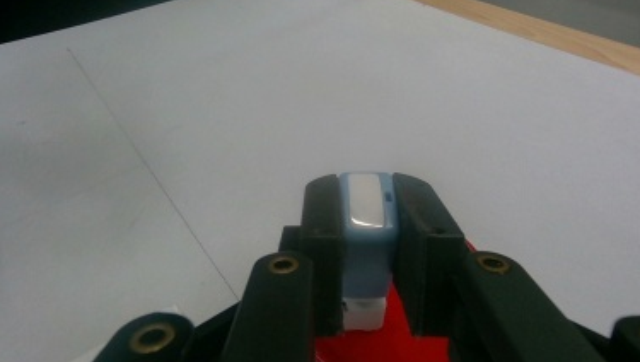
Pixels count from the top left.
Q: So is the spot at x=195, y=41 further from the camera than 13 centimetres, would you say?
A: yes
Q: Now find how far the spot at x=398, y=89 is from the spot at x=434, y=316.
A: 21 centimetres
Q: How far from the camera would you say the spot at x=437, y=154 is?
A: 21 centimetres
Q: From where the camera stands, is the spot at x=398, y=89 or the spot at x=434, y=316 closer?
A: the spot at x=434, y=316
